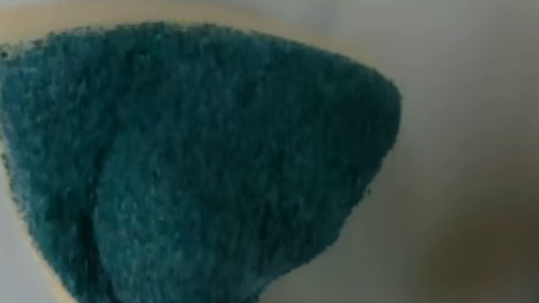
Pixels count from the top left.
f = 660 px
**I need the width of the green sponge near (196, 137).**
The green sponge near (196, 137): about 0.048 m.

